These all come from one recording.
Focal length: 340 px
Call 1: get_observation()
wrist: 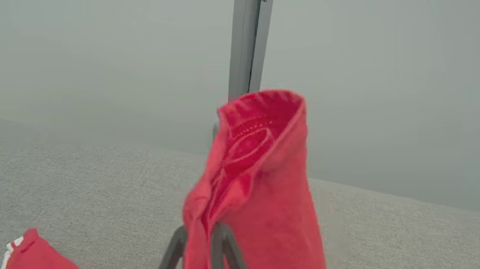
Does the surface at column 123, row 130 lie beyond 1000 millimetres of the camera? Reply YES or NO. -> NO
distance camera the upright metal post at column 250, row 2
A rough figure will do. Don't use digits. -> Five hundred ninety-nine millimetres
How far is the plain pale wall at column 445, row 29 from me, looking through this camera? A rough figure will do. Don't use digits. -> Five hundred thirty-nine millimetres
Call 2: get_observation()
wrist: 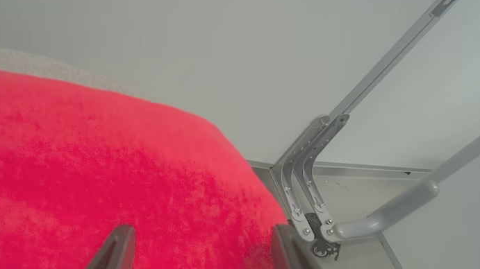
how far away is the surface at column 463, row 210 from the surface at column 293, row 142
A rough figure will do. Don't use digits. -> Three hundred fifty-eight millimetres
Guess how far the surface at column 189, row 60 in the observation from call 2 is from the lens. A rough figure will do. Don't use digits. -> Five hundred seventy-three millimetres
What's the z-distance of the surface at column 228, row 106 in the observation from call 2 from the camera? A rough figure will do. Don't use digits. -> Six hundred seventy-two millimetres
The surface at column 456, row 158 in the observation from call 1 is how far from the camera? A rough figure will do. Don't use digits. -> Six hundred twenty-five millimetres
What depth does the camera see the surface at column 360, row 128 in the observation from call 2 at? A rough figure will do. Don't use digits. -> Eight hundred forty millimetres
